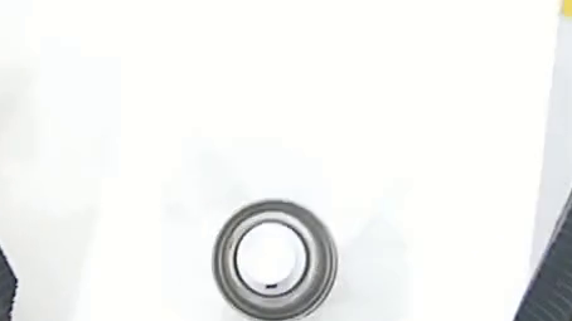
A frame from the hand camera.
For the small cylindrical metal socket, the width is 4 cm.
Along the camera's viewing axis, the small cylindrical metal socket is 20 cm out.
